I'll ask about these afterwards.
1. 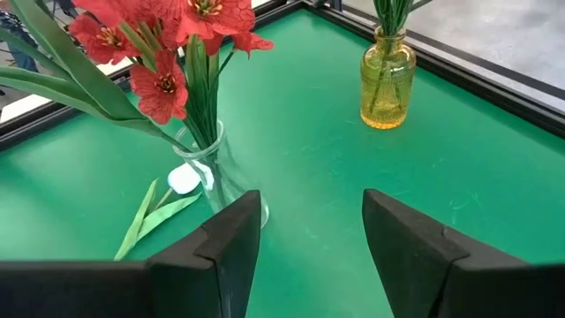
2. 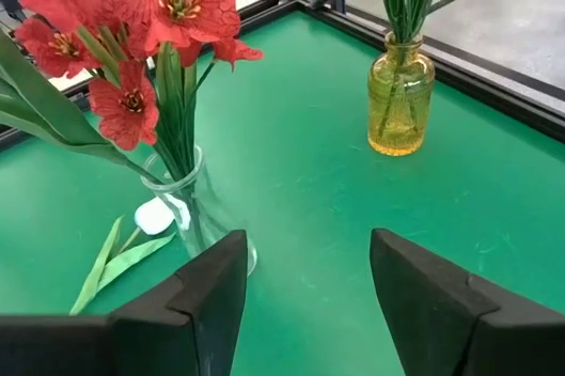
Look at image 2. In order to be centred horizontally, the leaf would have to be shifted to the right.
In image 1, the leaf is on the left.
